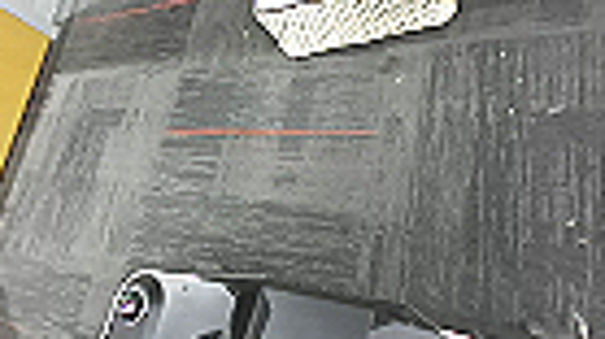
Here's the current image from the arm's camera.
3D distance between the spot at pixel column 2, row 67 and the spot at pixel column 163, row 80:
72 cm.
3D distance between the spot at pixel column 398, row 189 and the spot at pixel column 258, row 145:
35 cm.
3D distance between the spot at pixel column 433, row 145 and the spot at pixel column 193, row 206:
59 cm.
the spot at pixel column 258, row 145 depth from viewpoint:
93 cm.
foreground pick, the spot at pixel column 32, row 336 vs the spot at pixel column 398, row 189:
The spot at pixel column 398, row 189.
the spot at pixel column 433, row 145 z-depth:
75 cm.
